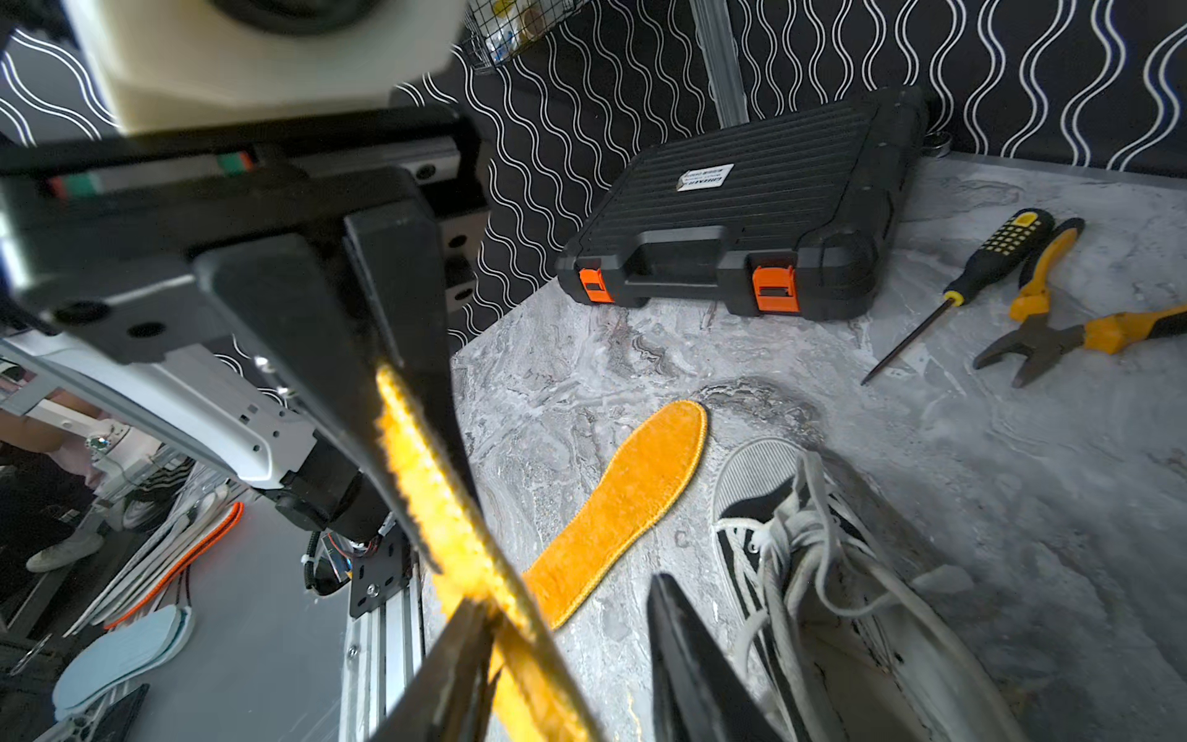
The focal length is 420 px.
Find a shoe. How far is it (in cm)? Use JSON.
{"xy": [872, 671], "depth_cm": 22.6}
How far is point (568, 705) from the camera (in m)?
0.077
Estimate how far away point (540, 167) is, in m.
0.691
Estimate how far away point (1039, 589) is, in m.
0.226
